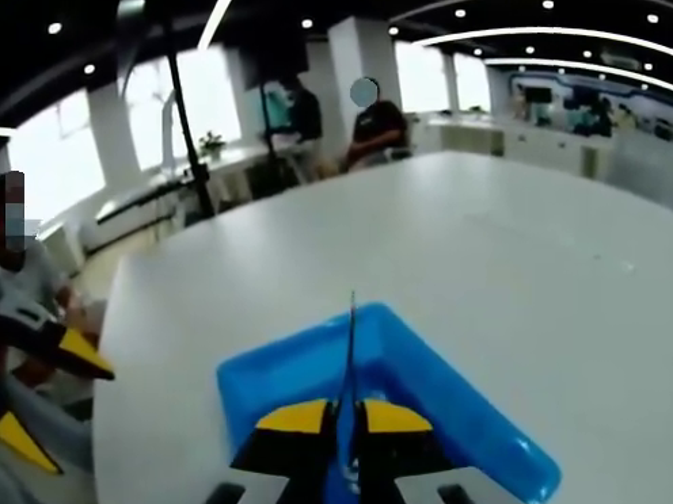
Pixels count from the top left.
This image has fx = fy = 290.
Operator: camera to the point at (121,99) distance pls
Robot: 265.1 cm.
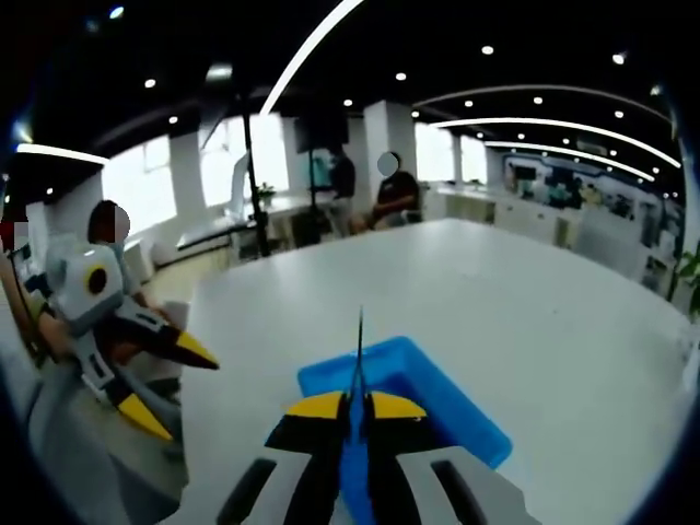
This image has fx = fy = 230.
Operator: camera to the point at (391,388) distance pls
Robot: 23.9 cm.
